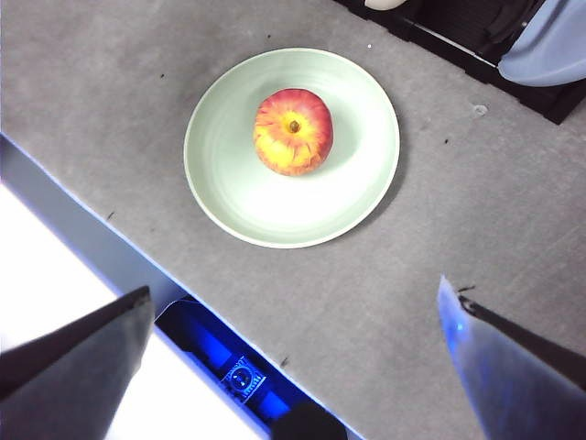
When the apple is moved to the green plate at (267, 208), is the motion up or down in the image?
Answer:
down
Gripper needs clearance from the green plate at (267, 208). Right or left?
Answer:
right
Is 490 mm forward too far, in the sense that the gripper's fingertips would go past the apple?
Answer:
Yes.
